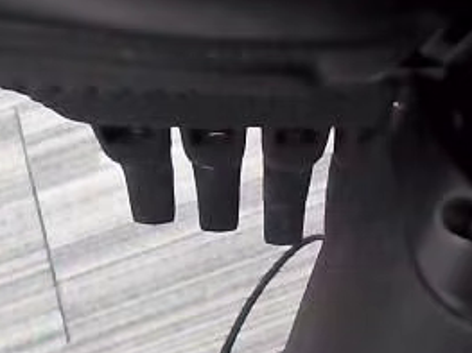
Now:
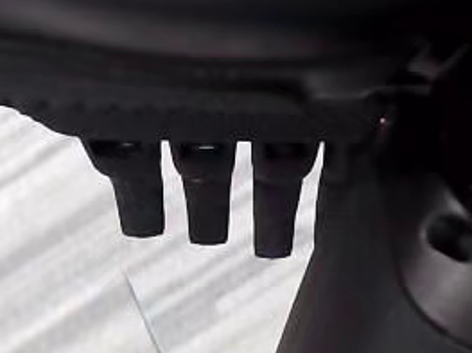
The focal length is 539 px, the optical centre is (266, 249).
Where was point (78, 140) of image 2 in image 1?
moved
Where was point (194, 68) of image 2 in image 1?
on the gripper
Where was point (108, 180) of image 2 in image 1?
moved
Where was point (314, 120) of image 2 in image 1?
on the gripper
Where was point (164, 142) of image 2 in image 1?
on the gripper
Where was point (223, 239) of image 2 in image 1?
on the gripper
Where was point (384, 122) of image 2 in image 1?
on the gripper
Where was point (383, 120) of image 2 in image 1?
on the gripper
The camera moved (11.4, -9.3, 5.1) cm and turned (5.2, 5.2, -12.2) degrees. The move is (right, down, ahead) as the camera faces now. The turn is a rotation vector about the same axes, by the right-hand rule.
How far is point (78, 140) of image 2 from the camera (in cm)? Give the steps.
Same point in image 1: it moved, so can't triangulate
Estimated depth ≈ 7.0 cm
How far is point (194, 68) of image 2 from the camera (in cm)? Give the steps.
Same point in image 1: it moves with the camera, so can't triangulate
Estimated depth ≈ 6.0 cm
